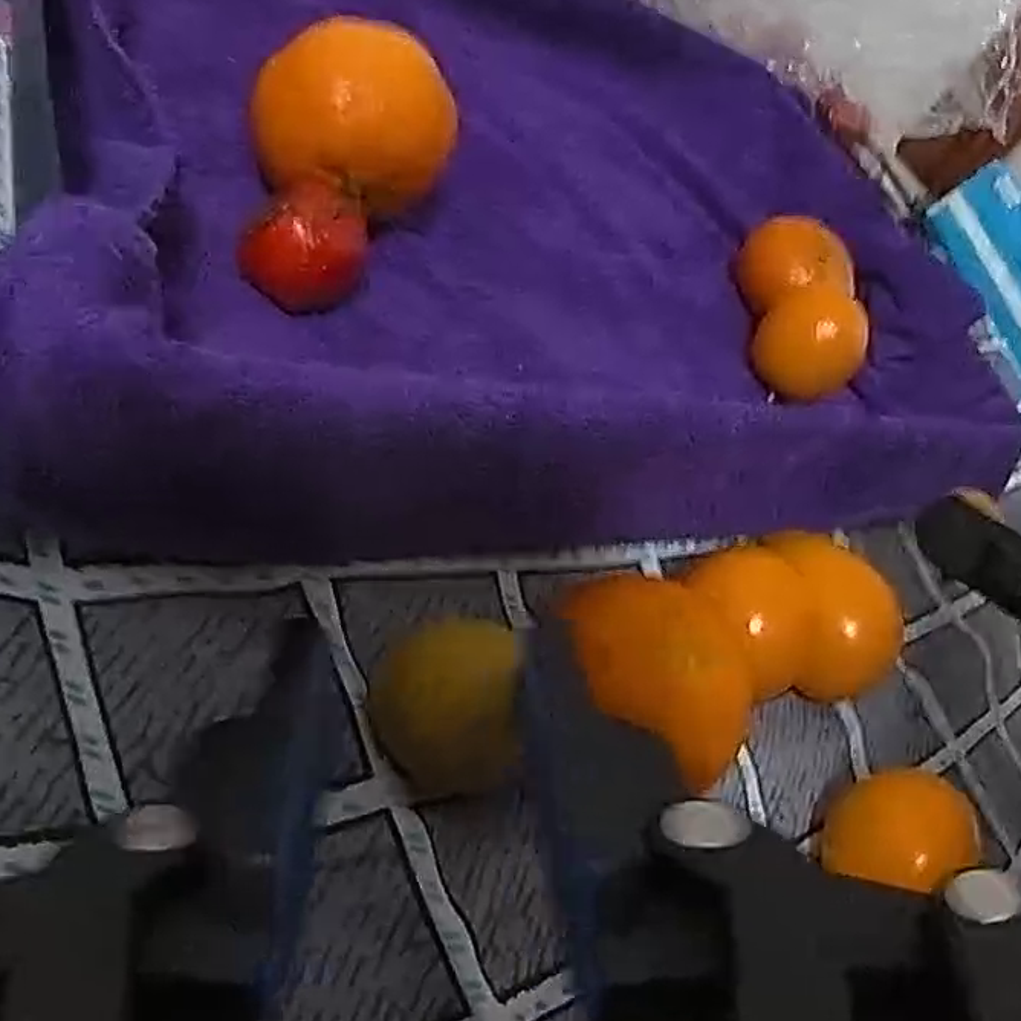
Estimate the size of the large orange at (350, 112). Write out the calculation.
Real size ≈ 4.2 cm
Endpoints: (253, 86), (454, 140)
Apparent size = √((454 - 253)² + (140 - 86)²) = 208 px
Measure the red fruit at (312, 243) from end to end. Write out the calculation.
Real size ≈ 2.5 cm
Endpoints: (270, 299), (349, 196)
Apparent size = √((349 - 270)² + (299 - 196)²) = 130 px
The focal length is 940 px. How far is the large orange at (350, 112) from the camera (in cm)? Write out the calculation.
Depth = focal length × real size / apparent size = 940 × 4.2 / 208 = 19.0 cm
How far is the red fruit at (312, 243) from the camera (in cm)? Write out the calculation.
Depth = focal length × real size / apparent size = 940 × 2.5 / 130 = 18.1 cm
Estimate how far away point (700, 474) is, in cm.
18.1
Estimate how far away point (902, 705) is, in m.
0.213
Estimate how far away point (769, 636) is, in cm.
16.5
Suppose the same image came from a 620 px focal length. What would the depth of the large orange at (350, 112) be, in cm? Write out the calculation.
Depth = focal length × real size / apparent size = 620 × 4.2 / 208 = 12.5 cm
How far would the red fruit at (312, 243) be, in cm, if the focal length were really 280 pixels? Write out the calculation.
Depth = focal length × real size / apparent size = 280 × 2.5 / 130 = 5.4 cm
